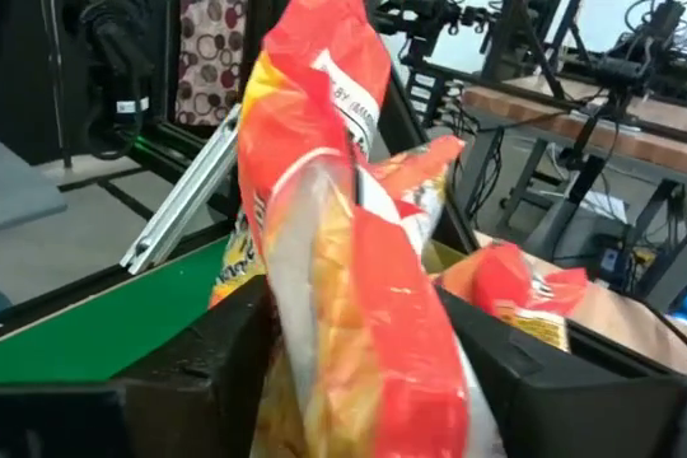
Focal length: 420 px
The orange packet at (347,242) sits 3.9 centimetres from the gripper's fingertips.
